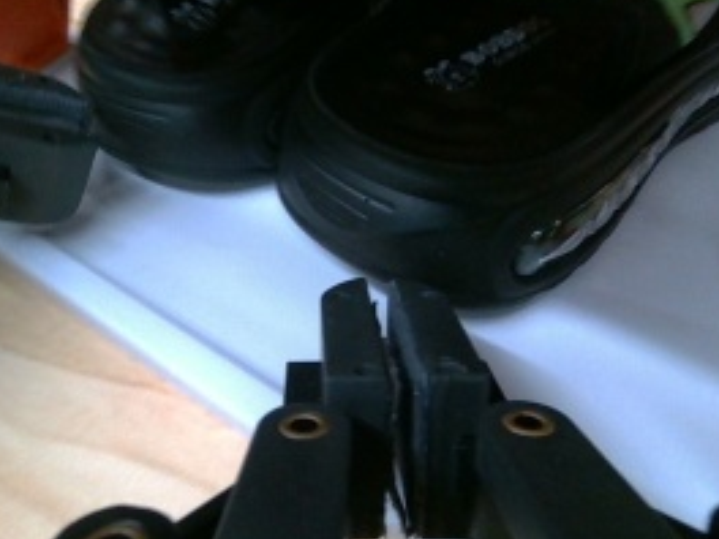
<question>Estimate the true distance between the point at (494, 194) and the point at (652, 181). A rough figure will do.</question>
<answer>Approx. 6 cm</answer>
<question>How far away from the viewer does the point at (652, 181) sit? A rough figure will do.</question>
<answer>Approx. 15 cm</answer>
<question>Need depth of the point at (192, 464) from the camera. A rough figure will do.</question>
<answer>Approx. 12 cm</answer>
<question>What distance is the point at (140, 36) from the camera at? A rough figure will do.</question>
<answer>Approx. 14 cm</answer>
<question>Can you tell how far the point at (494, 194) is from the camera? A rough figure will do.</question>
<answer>Approx. 11 cm</answer>
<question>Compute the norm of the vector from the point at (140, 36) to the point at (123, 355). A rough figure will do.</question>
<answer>Approx. 8 cm</answer>
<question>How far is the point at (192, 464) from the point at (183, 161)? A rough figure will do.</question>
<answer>Approx. 7 cm</answer>
